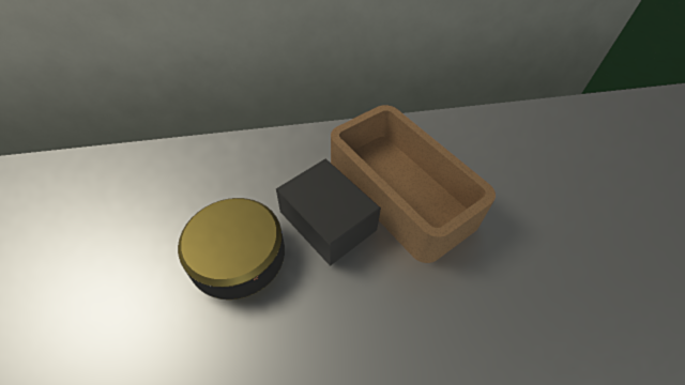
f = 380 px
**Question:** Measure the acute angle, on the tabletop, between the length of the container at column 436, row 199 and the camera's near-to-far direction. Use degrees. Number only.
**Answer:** 38

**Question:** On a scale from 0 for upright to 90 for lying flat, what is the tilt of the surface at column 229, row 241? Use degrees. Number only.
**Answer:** 90

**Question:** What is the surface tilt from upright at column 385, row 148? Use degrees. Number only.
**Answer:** 90

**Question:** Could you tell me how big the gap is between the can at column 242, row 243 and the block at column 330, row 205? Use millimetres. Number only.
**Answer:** 14

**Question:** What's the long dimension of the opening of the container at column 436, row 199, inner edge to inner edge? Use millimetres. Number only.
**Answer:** 138

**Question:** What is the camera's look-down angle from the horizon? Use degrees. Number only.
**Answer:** 52

